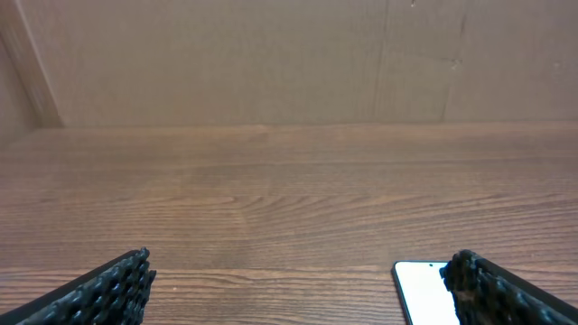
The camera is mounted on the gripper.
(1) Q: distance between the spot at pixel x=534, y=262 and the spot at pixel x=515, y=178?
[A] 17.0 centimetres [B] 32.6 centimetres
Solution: A
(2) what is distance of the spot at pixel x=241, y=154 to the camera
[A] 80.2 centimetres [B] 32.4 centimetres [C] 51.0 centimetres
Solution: C
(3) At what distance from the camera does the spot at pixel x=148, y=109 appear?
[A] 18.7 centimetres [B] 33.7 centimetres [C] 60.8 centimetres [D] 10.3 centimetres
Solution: C
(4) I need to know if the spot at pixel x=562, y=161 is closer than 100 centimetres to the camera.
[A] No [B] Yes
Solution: B
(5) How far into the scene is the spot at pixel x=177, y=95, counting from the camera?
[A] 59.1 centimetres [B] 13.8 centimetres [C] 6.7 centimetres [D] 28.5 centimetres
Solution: A
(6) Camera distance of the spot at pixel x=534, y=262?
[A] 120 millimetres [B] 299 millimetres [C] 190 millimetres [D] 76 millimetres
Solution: B
